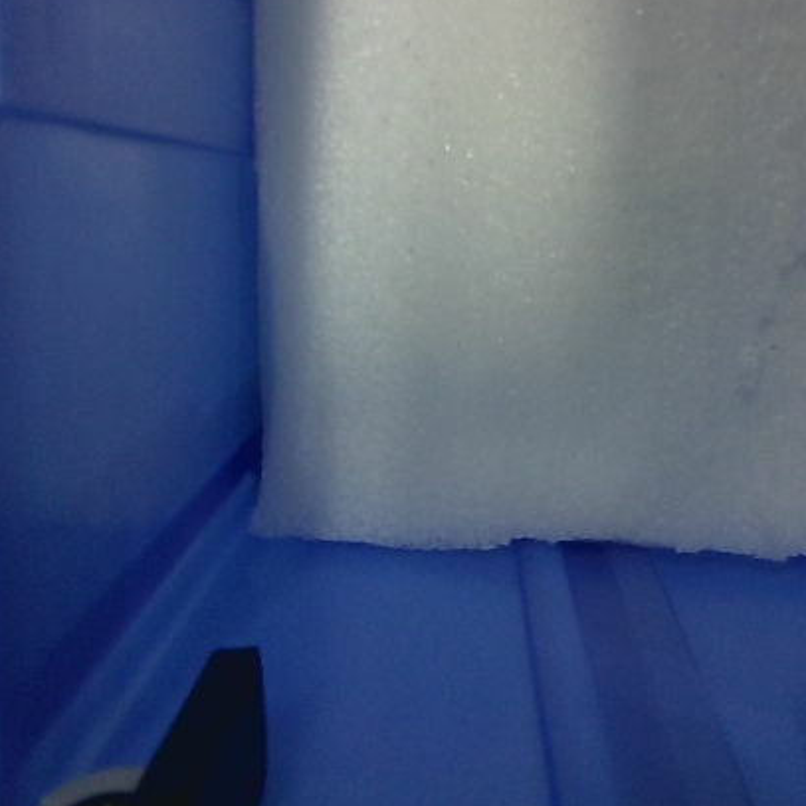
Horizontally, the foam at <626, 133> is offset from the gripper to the right.
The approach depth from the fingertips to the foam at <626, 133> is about 0.058 meters.
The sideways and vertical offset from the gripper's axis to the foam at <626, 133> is 0.024 meters right and 0.098 meters up.
